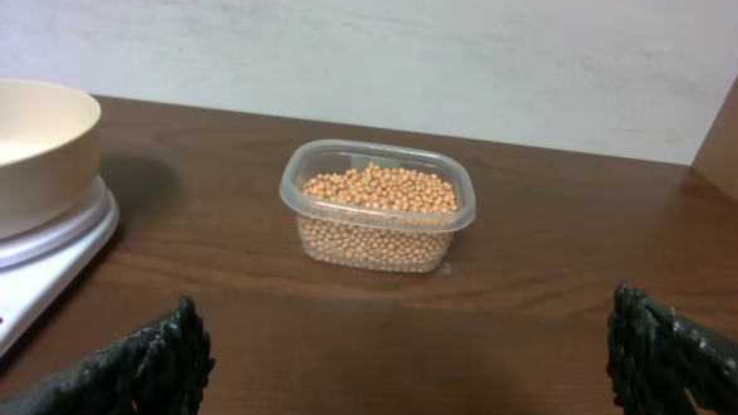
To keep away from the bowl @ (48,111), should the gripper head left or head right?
Right
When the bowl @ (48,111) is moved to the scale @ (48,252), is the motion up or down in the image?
Down
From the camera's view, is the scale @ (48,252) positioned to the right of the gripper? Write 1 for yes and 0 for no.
0
